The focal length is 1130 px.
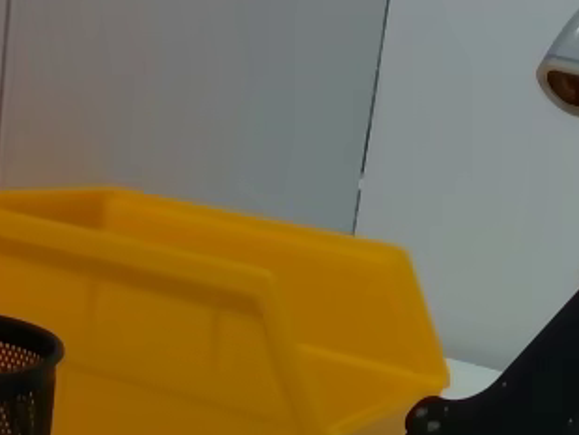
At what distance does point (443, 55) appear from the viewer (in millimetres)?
886

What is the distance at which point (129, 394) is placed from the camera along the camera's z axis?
19.20 inches

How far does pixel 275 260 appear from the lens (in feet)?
1.930

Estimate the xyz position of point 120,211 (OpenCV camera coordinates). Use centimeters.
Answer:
(-9.2, -0.3, 63.2)

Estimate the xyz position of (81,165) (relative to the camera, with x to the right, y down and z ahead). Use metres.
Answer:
(-0.112, -0.028, 0.627)

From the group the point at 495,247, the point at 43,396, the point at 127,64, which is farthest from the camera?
the point at 495,247

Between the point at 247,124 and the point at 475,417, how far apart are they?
41.7 cm

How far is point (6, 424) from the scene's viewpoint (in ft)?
1.083

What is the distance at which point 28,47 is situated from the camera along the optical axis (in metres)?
0.578

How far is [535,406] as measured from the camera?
0.370 metres

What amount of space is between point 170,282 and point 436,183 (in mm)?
460

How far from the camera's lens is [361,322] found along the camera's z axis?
0.567 metres

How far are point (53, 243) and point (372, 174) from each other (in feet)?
1.511

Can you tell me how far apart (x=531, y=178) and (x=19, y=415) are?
59.4cm

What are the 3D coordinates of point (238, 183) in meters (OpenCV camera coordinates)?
(-0.034, -0.022, 0.768)

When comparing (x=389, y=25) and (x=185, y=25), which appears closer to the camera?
(x=185, y=25)

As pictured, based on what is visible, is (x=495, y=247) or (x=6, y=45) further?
(x=495, y=247)

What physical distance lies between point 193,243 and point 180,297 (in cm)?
14.5

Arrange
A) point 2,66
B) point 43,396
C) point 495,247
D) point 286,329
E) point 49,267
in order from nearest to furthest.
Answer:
point 43,396 < point 286,329 < point 49,267 < point 2,66 < point 495,247

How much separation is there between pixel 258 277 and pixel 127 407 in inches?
3.68

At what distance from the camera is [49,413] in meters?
0.353

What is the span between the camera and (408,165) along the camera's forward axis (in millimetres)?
906
